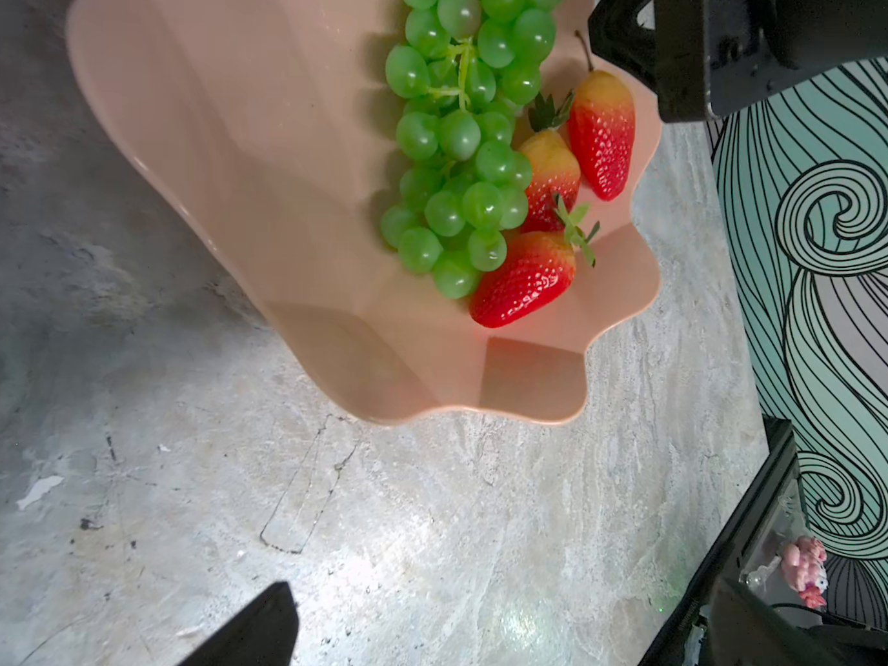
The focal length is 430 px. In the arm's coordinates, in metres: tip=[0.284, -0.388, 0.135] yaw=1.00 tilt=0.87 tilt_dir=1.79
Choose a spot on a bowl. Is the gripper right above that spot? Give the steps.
Bowl: at (228, 51)
Going straight down, the gripper lands at: (323, 499)
Error right in the image ~ -0.049 m
Error up in the image ~ 0.148 m
Image right, in the arm's axes = (cos(yaw), sin(yaw)) = (cos(1.00), sin(1.00)) = (0.540, 0.841)
Image up, in the arm's axes = (-sin(yaw), cos(yaw)) = (-0.841, 0.540)
Move = error right * image right + error up * image up = -0.049 * (0.540, 0.841) + 0.148 * (-0.841, 0.540) = (-0.151, 0.039) m
Target = tip + move = (0.284, -0.388) + (-0.151, 0.039) = (0.133, -0.349) m
Length of the move = sqrt((-0.151)**2 + 0.039**2) = 0.156 m
Lined up (within 0.02 m)? 0.156 >= 0.02, so no
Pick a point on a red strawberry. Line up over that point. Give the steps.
Red strawberry: at (602, 116)
Going straight down, the gripper lands at: (323, 499)
Error right in the image ~ 0.109 m
Error up in the image ~ 0.175 m
Image right, in the arm's axes = (cos(yaw), sin(yaw)) = (cos(1.00), sin(1.00)) = (0.540, 0.841)
Image up, in the arm's axes = (-sin(yaw), cos(yaw)) = (-0.841, 0.540)
Move = error right * image right + error up * image up = 0.109 * (0.540, 0.841) + 0.175 * (-0.841, 0.540) = (-0.088, 0.186) m
Target = tip + move = (0.284, -0.388) + (-0.088, 0.186) = (0.196, -0.202) m
Length of the move = sqrt((-0.088)**2 + 0.186**2) = 0.206 m
Lined up already (within 0.02 m)? 0.206 >= 0.02, so no
